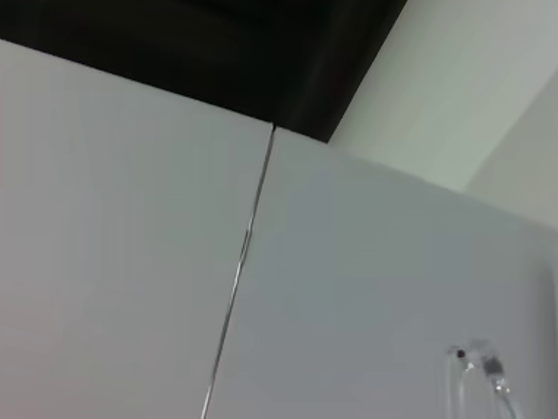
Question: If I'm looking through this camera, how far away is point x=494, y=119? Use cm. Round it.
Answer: 179

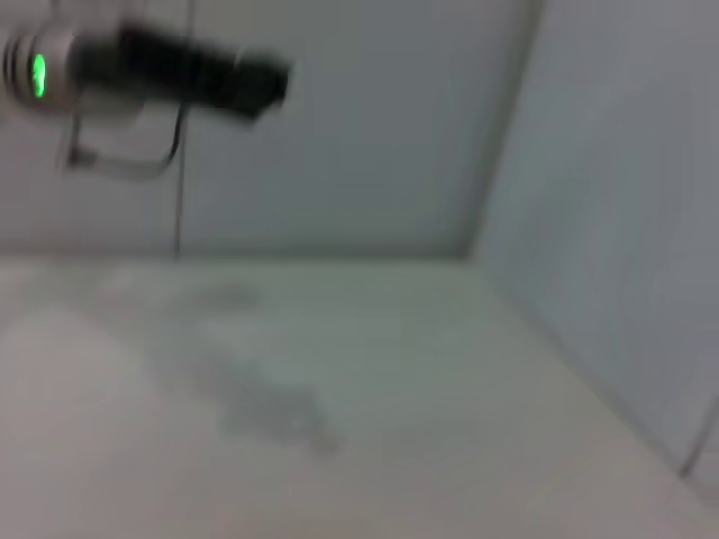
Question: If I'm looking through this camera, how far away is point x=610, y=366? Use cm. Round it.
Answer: 68

